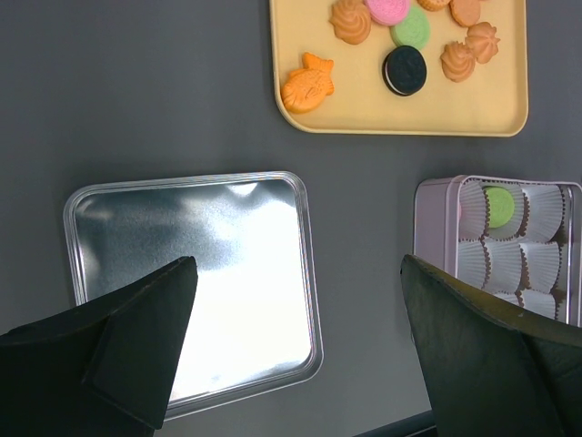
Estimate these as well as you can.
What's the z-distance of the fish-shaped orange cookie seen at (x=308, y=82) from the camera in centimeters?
30.1cm
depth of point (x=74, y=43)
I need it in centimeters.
25.3cm
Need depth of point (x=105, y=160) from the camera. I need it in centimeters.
26.3cm
